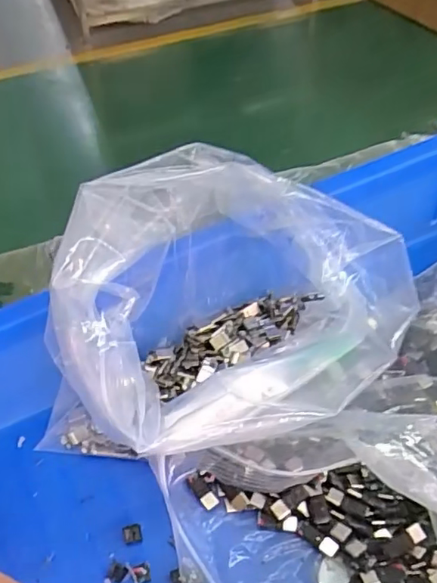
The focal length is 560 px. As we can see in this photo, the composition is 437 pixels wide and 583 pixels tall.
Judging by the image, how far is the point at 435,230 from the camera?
0.408 meters

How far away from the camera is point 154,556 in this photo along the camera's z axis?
263mm

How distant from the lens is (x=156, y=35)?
2.371 meters

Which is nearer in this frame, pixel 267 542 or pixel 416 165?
pixel 267 542

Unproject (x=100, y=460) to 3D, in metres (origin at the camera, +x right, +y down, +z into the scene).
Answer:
(-0.065, 0.094, 0.295)

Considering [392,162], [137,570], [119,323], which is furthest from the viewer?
[392,162]

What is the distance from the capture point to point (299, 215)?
268 millimetres

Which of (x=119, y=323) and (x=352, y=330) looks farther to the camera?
(x=352, y=330)

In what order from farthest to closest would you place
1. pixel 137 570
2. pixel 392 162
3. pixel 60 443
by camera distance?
pixel 392 162 → pixel 60 443 → pixel 137 570

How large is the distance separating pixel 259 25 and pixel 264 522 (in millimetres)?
2368

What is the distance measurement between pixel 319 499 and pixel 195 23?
246.7cm

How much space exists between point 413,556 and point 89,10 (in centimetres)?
265.9

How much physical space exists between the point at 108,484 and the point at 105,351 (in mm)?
106

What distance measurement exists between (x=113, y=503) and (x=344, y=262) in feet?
0.557

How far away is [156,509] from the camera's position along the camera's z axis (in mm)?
279

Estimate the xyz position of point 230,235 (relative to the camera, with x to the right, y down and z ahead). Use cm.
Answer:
(0.6, -2.9, 31.1)

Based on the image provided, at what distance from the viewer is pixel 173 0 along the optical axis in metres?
2.347

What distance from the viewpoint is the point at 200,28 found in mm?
2374

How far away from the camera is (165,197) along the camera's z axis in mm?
261

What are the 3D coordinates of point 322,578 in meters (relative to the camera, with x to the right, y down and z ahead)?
(0.050, 0.138, 0.255)

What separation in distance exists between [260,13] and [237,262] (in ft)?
7.633

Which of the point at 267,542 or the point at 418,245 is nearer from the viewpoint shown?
the point at 267,542

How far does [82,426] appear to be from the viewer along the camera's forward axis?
11.97 inches
